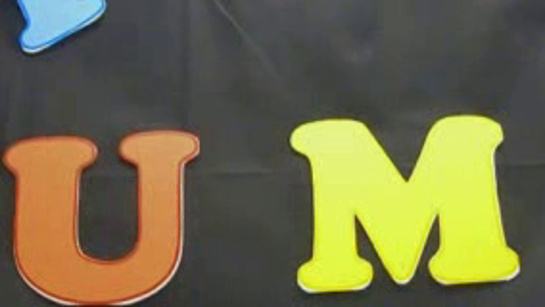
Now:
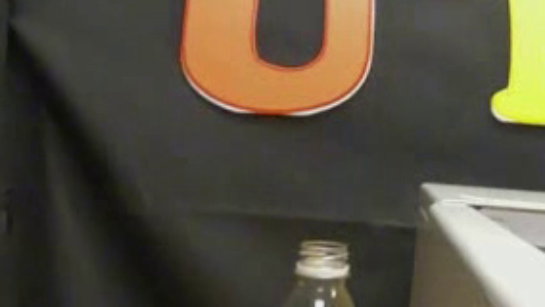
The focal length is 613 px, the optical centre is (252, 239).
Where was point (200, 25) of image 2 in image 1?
[29, 223]
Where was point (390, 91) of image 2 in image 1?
[204, 272]
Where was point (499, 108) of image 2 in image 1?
[305, 280]
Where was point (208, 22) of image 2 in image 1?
[35, 219]
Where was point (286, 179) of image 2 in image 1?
out of view
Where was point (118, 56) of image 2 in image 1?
out of view
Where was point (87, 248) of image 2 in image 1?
out of view
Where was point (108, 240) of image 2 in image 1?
out of view
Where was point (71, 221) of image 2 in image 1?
out of view
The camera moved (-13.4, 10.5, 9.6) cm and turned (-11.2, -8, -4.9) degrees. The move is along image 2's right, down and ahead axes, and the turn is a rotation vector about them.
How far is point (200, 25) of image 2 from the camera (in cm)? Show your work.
In image 1: (29, 223)
Lens distortion: too large to triangulate
Estimated depth: about 81.6 cm
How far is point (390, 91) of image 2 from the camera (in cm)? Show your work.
In image 1: (204, 272)
Lens distortion: too large to triangulate
Estimated depth: about 80.0 cm
